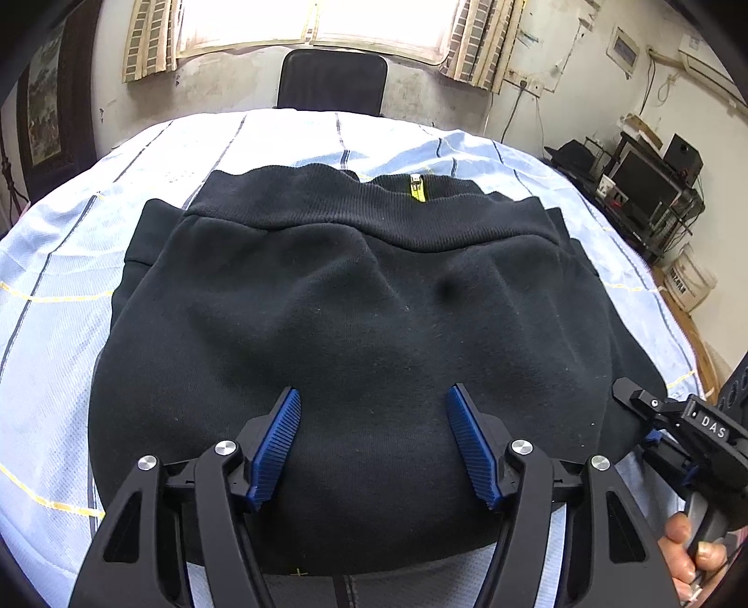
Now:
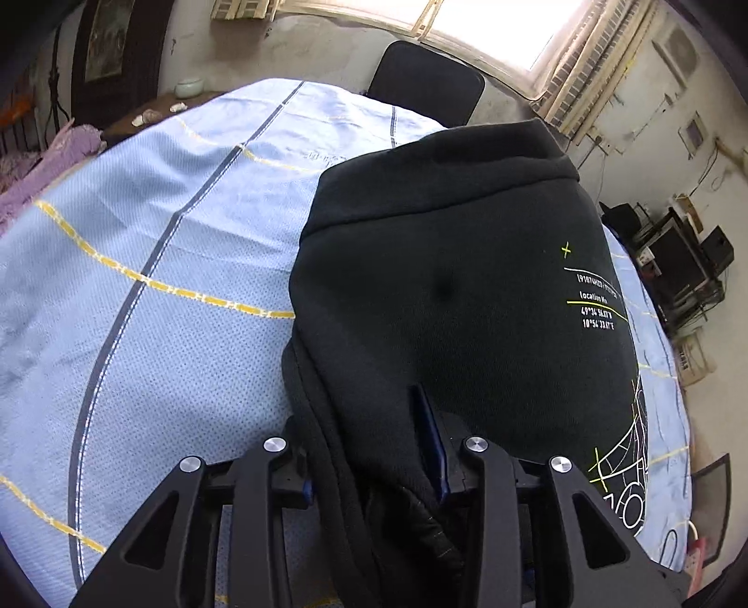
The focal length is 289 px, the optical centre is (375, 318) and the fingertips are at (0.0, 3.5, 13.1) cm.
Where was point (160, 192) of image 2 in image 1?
[44, 243]
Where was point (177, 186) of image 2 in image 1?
[54, 236]
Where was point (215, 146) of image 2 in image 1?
[81, 200]
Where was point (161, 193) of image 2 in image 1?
[44, 243]
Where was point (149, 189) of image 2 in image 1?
[37, 243]
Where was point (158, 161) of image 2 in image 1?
[40, 223]
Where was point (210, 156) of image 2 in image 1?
[75, 209]
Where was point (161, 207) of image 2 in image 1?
[42, 252]
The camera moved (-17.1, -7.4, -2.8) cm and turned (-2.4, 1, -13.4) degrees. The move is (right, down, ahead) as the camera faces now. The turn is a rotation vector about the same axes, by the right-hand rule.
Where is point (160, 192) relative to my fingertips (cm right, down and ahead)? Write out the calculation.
In image 1: (44, 243)
Lens distortion: too large to triangulate
Estimated depth ≈ 15.2 cm
Right of the camera ≈ -15.7 cm
Down from the camera ≈ -9.2 cm
From the fingertips = (right, down, depth) - fingertips = (-15.7, -9.2, 15.2) - (0.0, 3.5, 13.1) = (-15.7, -12.7, 2.1) cm
Is that point where the fingertips would close? no
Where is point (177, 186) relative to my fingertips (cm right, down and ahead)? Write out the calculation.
In image 1: (54, 236)
Lens distortion: too large to triangulate
Estimated depth ≈ 16.4 cm
Right of the camera ≈ -15.0 cm
Down from the camera ≈ -10.0 cm
From the fingertips = (right, down, depth) - fingertips = (-15.0, -10.0, 16.4) - (0.0, 3.5, 13.1) = (-15.0, -13.5, 3.3) cm
Is that point where the fingertips would close? no
